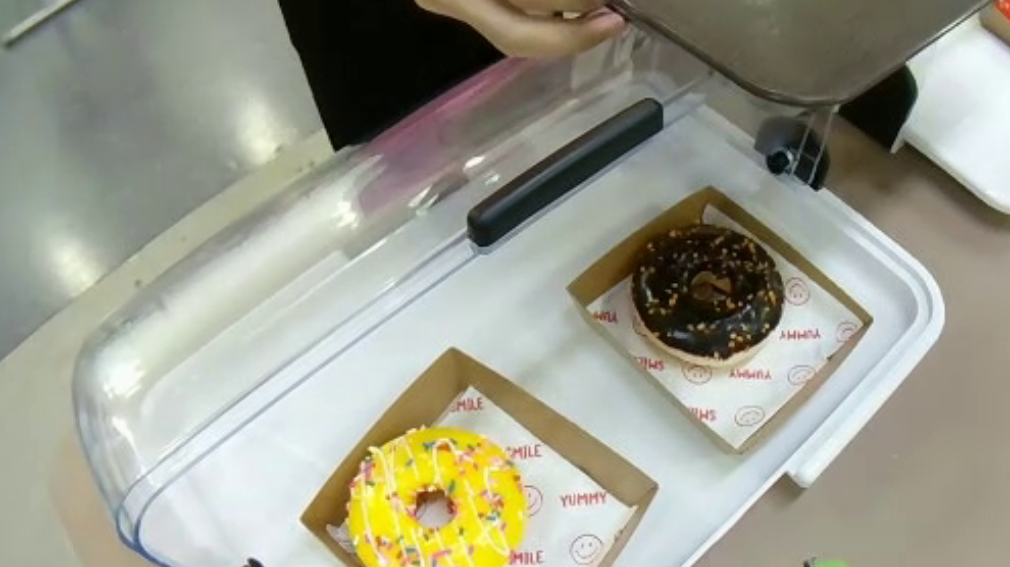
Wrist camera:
Q1. Counting objects from the left edge of the photo, would the yellow donut at (413, 559) be counted before the chocolate donut at (709, 286)?
A1. Yes

Q2. If a gradient fades the image to black at its top edge, which of the yellow donut at (413, 559) or the chocolate donut at (709, 286) would be dimmed more?
A2. The chocolate donut

Q3. Which direction, right or left, in the image should the yellow donut at (413, 559) be carried to place it onto the chocolate donut at (709, 286)?
A3. Right

